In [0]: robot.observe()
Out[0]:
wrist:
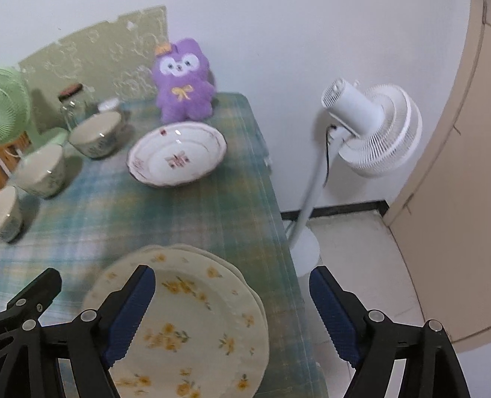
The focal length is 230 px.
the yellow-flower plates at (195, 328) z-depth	207 millimetres
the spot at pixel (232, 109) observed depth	535 millimetres
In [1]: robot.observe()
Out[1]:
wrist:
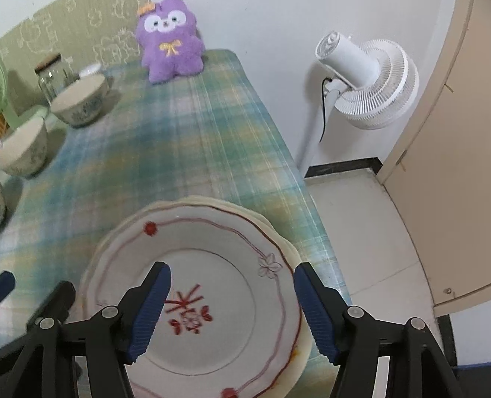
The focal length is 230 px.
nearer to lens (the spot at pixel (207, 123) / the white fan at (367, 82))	the spot at pixel (207, 123)
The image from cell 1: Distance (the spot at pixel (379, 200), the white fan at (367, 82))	852 millimetres
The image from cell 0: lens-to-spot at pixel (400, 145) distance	442 millimetres
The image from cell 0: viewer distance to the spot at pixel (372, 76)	598 millimetres
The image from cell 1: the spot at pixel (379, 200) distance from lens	1136 millimetres
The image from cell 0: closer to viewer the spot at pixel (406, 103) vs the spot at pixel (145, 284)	the spot at pixel (145, 284)
